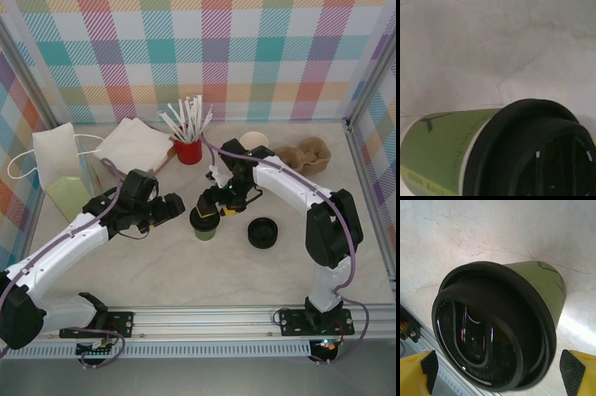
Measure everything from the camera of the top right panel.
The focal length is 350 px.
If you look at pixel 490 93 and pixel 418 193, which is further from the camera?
pixel 490 93

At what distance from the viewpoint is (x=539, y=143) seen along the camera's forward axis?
160 millimetres

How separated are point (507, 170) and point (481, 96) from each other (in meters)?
0.152

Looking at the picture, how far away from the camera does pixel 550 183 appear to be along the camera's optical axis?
166 millimetres

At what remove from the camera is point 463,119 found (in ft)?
0.662

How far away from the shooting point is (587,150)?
17.9 cm

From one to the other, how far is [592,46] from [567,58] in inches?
1.72

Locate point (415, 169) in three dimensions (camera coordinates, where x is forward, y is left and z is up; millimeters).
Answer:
(215, 52, -45)

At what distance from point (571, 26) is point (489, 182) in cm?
25.8

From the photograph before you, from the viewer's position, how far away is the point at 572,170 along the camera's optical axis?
0.570 feet

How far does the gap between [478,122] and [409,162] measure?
6.9cm

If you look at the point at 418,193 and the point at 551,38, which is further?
the point at 551,38

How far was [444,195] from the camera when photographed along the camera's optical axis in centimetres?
18.0

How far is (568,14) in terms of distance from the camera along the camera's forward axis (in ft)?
1.241

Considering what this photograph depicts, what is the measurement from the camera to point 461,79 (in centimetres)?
28.8

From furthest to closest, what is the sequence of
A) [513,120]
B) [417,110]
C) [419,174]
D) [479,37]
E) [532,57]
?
[532,57] > [479,37] > [417,110] > [419,174] > [513,120]

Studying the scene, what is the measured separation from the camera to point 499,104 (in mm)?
317

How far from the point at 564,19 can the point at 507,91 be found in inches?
4.06

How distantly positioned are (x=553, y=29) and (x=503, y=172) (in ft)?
0.767

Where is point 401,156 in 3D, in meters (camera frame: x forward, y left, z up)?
(0.240, 0.068, -0.041)

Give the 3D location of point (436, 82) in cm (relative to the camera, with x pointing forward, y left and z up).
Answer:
(27.1, 4.8, 1.2)

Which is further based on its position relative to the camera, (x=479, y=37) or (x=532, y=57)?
(x=532, y=57)

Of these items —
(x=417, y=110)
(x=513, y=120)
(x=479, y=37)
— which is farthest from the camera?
(x=479, y=37)
